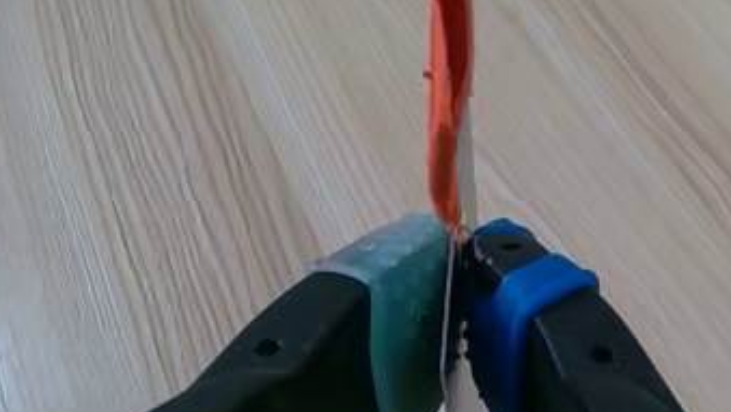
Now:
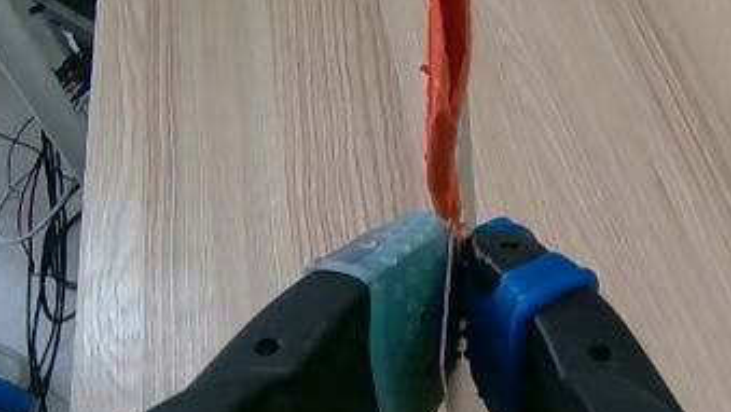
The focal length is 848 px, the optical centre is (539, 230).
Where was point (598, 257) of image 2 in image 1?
hidden
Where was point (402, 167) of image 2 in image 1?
[198, 37]
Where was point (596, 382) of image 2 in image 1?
on the gripper
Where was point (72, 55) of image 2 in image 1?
out of view
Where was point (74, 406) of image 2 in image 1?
out of view
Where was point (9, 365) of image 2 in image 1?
out of view
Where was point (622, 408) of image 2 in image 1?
on the gripper
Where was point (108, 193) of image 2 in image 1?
out of view
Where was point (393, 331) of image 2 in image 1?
on the gripper
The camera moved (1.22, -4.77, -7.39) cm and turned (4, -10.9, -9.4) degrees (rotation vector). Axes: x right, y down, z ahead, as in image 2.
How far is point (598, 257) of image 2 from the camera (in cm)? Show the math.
In image 1: hidden, so can't triangulate
Depth by eye ≈ 48.7 cm
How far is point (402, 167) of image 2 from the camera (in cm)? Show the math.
In image 1: (198, 37)
Lens distortion: small
Corrected for the turn = (198, 37) rotated by (-4, 10.9, 9.4) degrees = (405, 70)
Disparity in y = 70 − 167 = -97 px
Pixels from centre = 70 − 230 = -160 px
Depth = (focal length × move down − pixels from centre × move ahead) ÷ disparity = (848 × (-4.77) − (-160) × (-7.39)) ÷ (-97) = (-4044.96 − 1182.4) ÷ (-97) = -5227.36 ÷ (-97) = 53.9 cm
